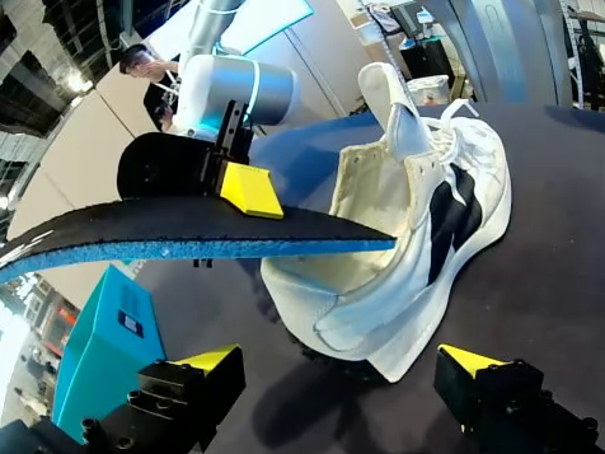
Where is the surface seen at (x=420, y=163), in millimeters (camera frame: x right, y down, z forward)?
(70, -40, 149)

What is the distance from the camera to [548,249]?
15.2 cm

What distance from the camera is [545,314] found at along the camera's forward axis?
0.125 meters

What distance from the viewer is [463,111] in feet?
1.184

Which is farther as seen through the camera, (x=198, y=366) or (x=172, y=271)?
(x=172, y=271)

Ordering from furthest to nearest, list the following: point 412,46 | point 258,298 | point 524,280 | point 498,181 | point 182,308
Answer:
point 412,46 → point 182,308 → point 258,298 → point 498,181 → point 524,280

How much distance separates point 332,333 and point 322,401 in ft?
0.318

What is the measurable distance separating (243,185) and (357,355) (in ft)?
0.405

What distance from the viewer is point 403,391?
0.522 feet

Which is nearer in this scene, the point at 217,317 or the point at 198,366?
the point at 198,366

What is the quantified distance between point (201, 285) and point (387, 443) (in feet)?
1.311

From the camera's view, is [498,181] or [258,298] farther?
[258,298]

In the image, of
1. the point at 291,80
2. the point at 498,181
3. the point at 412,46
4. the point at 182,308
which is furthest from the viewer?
the point at 412,46

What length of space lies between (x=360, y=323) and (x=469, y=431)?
0.296 ft

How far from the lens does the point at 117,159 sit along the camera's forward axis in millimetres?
1725

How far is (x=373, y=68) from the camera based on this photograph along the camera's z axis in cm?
15.1

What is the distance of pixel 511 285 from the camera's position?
159mm

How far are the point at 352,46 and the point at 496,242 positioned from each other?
9.827ft

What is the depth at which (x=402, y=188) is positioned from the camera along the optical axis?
0.211 metres

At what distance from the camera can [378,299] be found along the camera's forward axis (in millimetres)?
139

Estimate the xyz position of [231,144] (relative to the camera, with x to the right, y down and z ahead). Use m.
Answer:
(-0.056, -0.064, 0.198)

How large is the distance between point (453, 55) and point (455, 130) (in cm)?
276.0

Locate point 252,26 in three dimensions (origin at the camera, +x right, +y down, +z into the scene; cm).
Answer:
(-40.5, -140.3, 147.4)
